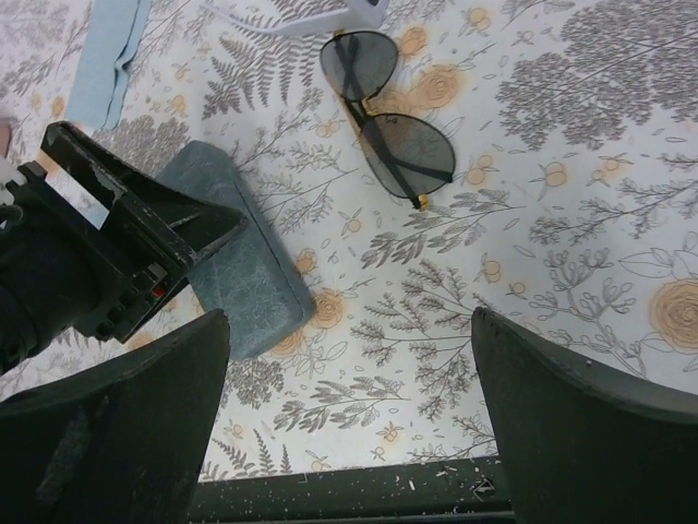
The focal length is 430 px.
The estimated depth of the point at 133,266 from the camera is 8.9in.
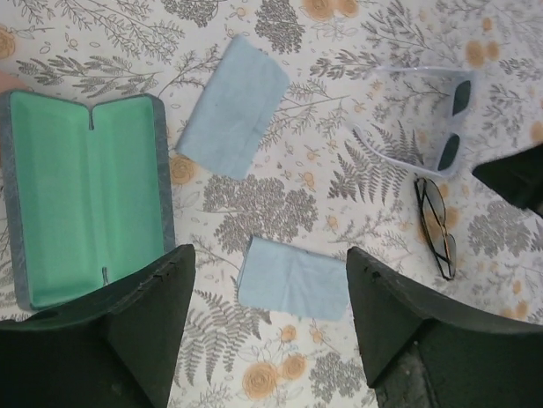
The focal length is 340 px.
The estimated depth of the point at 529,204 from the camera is 12.2in.
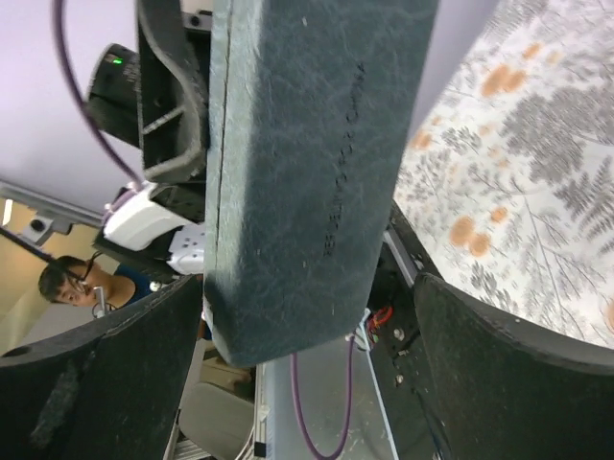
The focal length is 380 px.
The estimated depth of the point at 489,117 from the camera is 19.4in.
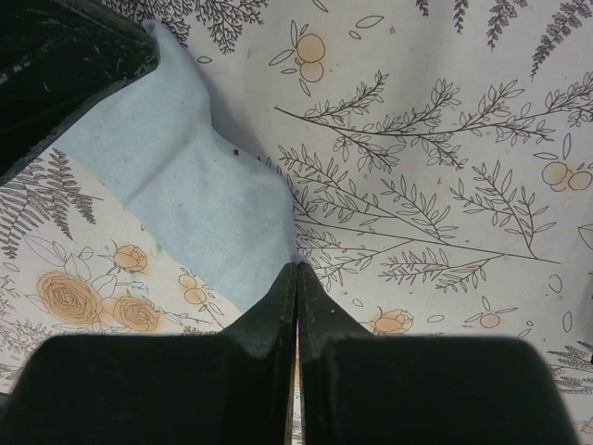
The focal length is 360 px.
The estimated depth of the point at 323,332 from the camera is 3.1in.
